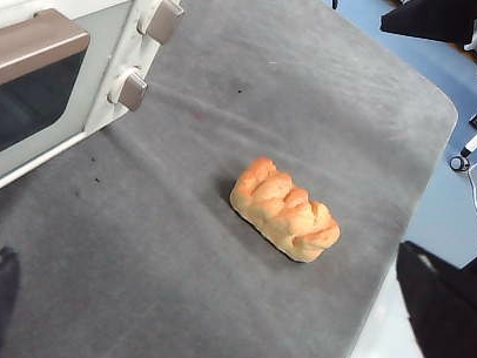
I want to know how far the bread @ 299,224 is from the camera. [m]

0.48 meters

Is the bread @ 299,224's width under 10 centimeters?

Yes

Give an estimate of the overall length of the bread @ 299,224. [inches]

4 inches

